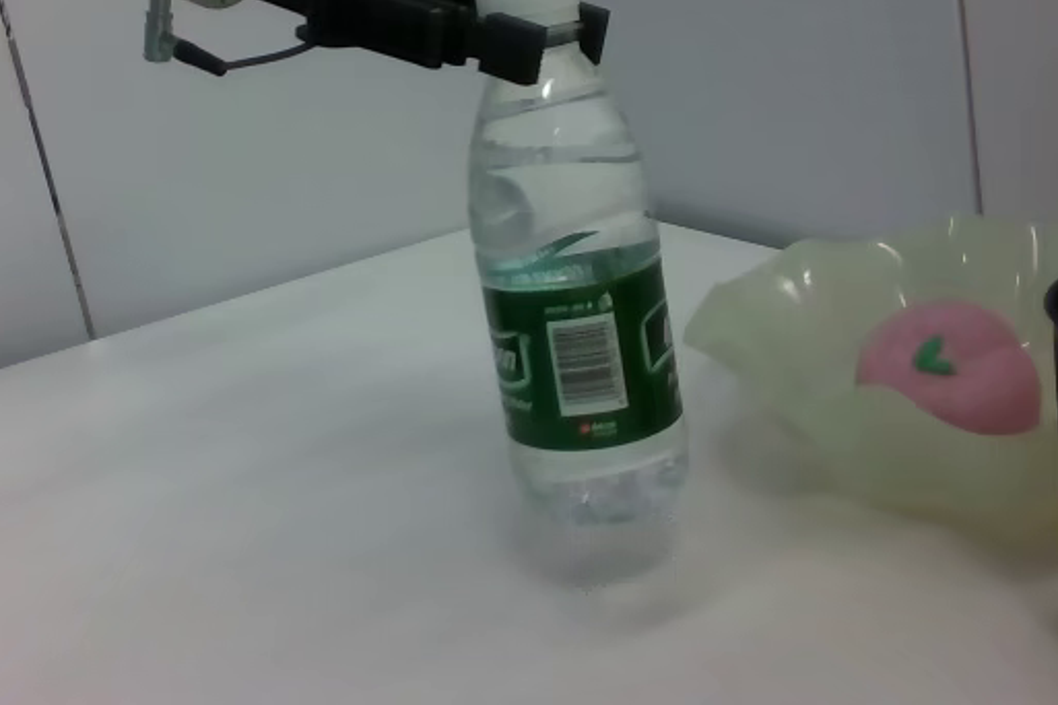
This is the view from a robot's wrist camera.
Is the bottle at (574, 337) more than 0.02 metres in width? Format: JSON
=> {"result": true}
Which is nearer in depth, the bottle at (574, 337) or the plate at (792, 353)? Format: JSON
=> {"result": "bottle"}
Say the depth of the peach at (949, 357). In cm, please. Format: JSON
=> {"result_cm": 46.4}
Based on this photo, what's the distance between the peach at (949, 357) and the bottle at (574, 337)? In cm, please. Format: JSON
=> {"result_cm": 16.1}
